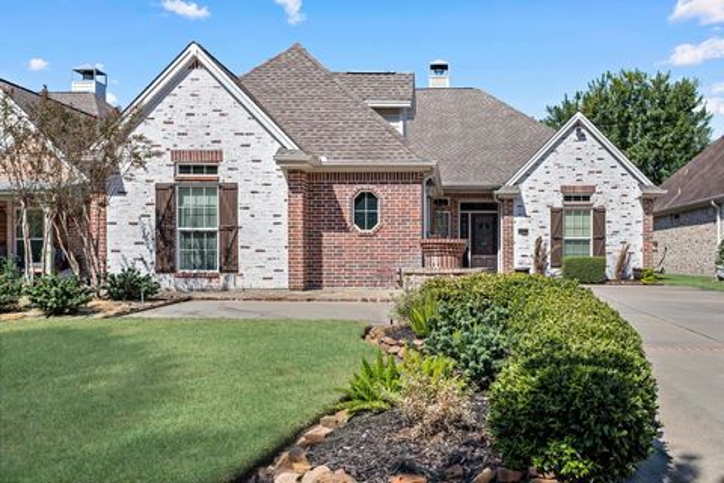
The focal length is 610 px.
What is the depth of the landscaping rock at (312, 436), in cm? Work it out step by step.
Edge pixels: (298, 445), (328, 427)
Physical size ≈ 24.5 cm
Size in the image = sqrt((328 - 298)^2 + (445 - 427)^2) = 35 px
Distance = focal length * physical size / size in the image = 610 * 24.5 / 35 = 427.0 cm
